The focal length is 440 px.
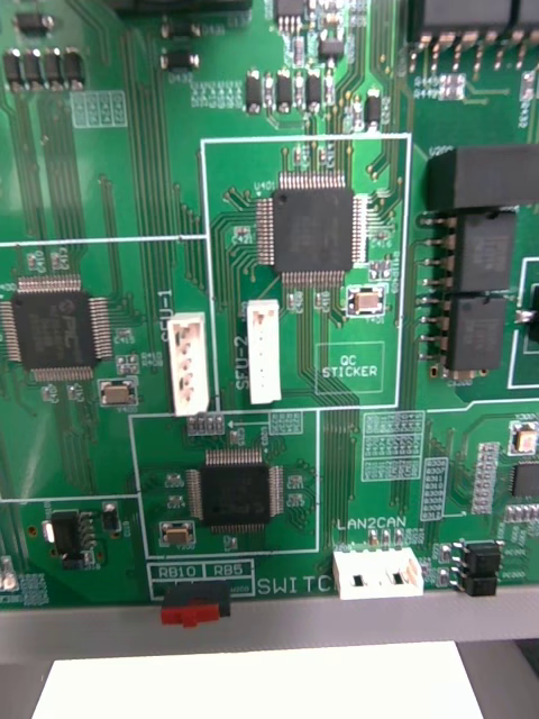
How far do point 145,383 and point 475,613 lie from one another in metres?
0.065

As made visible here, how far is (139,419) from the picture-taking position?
0.202ft

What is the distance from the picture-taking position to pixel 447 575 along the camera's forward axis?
70 mm

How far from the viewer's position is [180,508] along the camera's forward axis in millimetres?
66

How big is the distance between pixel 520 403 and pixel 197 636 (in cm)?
6.2

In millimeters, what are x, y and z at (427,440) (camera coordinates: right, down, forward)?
(24, 12, 64)

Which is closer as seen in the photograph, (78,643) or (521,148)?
(521,148)

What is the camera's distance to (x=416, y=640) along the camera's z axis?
75mm

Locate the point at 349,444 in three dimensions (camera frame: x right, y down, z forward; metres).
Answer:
(0.012, 0.012, 0.063)

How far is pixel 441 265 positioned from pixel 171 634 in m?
0.070

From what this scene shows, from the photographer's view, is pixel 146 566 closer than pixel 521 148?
No

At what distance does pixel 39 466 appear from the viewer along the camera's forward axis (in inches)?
2.48

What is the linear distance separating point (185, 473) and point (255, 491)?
0.010 metres

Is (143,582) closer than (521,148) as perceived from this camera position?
No

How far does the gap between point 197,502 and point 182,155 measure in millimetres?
47

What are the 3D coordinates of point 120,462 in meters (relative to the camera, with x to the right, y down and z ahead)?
(-0.020, 0.015, 0.063)

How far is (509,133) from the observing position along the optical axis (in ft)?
0.173

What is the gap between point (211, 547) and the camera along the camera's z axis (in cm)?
6.7

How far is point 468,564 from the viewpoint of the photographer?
0.069 metres

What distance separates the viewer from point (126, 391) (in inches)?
2.34
